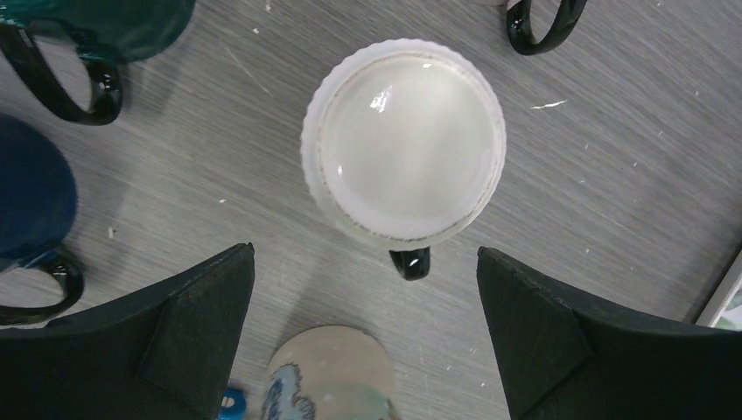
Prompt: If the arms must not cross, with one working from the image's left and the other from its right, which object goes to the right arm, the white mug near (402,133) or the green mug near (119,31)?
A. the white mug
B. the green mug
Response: A.

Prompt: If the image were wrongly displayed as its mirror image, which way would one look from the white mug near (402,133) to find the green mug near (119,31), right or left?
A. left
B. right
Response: B.

